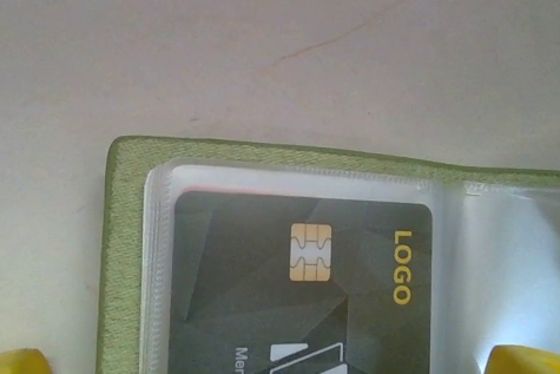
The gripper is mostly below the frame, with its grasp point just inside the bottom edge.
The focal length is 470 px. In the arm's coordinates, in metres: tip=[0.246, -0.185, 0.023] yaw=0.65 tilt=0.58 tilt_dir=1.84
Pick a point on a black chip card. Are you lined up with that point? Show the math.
Black chip card: pixel (303, 329)
Spot straight below the gripper: (264, 371)
Offset right in the picture ~ 0.006 m
Offset up in the picture ~ 0.010 m
Picture right, in the arm's axes = (cos(yaw), sin(yaw)) = (cos(0.65), sin(0.65)) = (0.796, 0.605)
Picture up, in the arm's axes = (-sin(yaw), cos(yaw)) = (-0.605, 0.796)
Move = offset right * picture right + offset up * picture up = 0.006 * (0.796, 0.605) + 0.010 * (-0.605, 0.796) = (-0.001, 0.012) m
New position = tip + move = (0.246, -0.185) + (-0.001, 0.012) = (0.245, -0.173) m
Length of the move = sqrt((-0.001)**2 + 0.012**2) = 0.012 m
Lined up (within 0.02 m)? 0.012 < 0.02, so yes
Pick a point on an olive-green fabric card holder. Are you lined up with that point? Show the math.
Olive-green fabric card holder: pixel (120, 307)
Spot straight below the gripper: (264, 371)
Offset right in the picture ~ -0.027 m
Offset up in the picture ~ 0.014 m
Picture right, in the arm's axes = (cos(yaw), sin(yaw)) = (cos(0.65), sin(0.65)) = (0.796, 0.605)
Picture up, in the arm's axes = (-sin(yaw), cos(yaw)) = (-0.605, 0.796)
Move = offset right * picture right + offset up * picture up = -0.027 * (0.796, 0.605) + 0.014 * (-0.605, 0.796) = (-0.030, -0.005) m
New position = tip + move = (0.246, -0.185) + (-0.030, -0.005) = (0.216, -0.190) m
Length of the move = sqrt((-0.030)**2 + (-0.005)**2) = 0.030 m
Lined up (within 0.02 m)? 0.030 >= 0.02, so no
